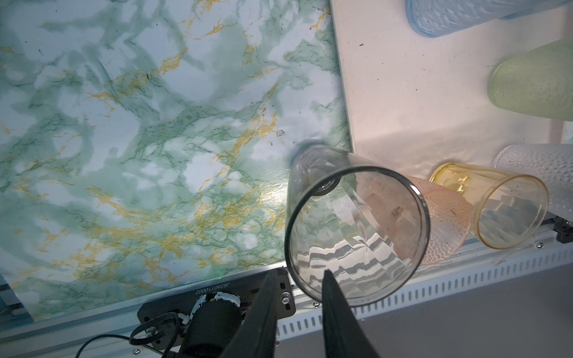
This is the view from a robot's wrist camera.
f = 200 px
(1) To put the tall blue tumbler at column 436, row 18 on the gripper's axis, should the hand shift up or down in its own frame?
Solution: The gripper should go up.
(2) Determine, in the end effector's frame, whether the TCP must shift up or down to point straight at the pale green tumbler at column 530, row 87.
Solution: The gripper should go up.
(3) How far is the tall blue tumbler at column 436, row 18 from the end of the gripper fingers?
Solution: Something like 23.9 centimetres.
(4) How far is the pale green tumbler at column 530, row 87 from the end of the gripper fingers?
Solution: Something like 27.7 centimetres.
